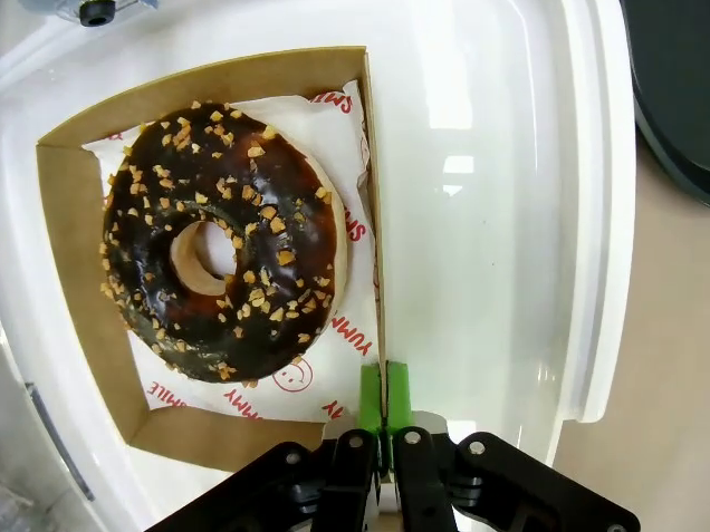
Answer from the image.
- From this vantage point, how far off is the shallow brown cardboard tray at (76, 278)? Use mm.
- 140 millimetres.
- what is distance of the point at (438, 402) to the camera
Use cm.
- 15.7 centimetres.
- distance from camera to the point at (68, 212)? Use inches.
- 5.3 inches.
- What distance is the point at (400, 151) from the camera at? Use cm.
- 13.0 centimetres.
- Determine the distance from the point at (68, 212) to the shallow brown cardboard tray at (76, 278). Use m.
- 0.027 metres.
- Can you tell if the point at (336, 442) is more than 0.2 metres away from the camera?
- No.
